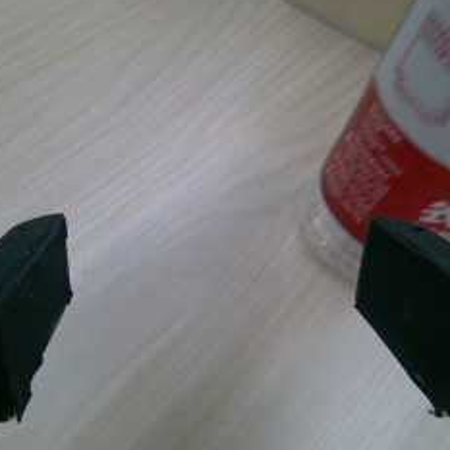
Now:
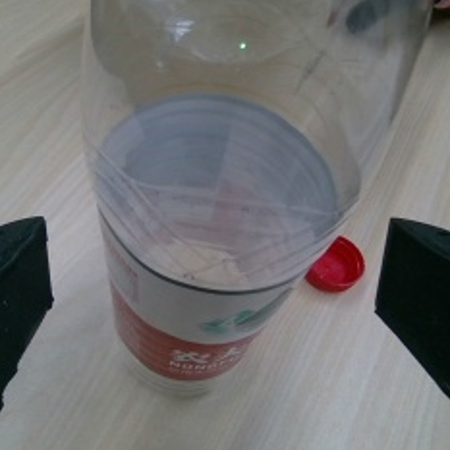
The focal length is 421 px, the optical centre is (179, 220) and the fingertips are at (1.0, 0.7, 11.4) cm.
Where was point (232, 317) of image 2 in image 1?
out of view
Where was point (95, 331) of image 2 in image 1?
[275, 213]
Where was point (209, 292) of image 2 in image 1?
out of view
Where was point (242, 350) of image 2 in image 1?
out of view
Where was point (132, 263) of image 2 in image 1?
out of view
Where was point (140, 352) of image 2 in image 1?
[363, 217]
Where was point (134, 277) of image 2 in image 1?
out of view
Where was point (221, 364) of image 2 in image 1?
out of view
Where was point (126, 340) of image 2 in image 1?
[343, 207]
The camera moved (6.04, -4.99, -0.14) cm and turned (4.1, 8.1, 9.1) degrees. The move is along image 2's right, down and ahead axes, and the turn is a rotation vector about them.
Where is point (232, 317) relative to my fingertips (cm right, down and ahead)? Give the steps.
Match in image 1: out of view, so can't triangulate
Depth by eye ≈ 11.1 cm
Right of the camera = (x - centre x) * depth / focal length = (232 - 179) * 11.1 / 421 = 1.4 cm
Down from the camera = (y - centre y) * depth / focal length = (317 - 220) * 11.1 / 421 = 2.6 cm
Offset = (right, down, depth) - fingertips = (1.4, 2.6, 11.1) - (1.0, 0.7, 11.4) = (0.4, 1.9, -0.3) cm
If I closed now, would that point be between the fingertips? maybe
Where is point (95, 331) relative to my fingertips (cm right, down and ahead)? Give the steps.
Match in image 1: (275, 213)
Lens distortion: small
Corrected for the turn = (275, 213) rotated by (-4.1, -8.1, -9.1) degrees = (214, 233)
Shift in x = 214 - 95 = 119 px
Pixels from centre = 214 - 179 = 35 px
Depth = (focal length * move right - pixels from centre * move ahead) / shift = (421 * 6.04 - 35 * (-0.14)) / 119 = (2542.84 - (-4.9)) / 119 = 2547.74 / 119 = 21.4 cm
Right of the camera = (x - centre x) * depth / focal length = (95 - 179) * 21.4 / 421 = -4.3 cm
Down from the camera = (y - centre y) * depth / focal length = (331 - 220) * 21.4 / 421 = 5.6 cm
Offset = (right, down, depth) - fingertips = (-4.3, 5.6, 21.4) - (1.0, 0.7, 11.4) = (-5.3, 4.9, 10.0) cm
If I closed now, would that point be between the fingertips? no
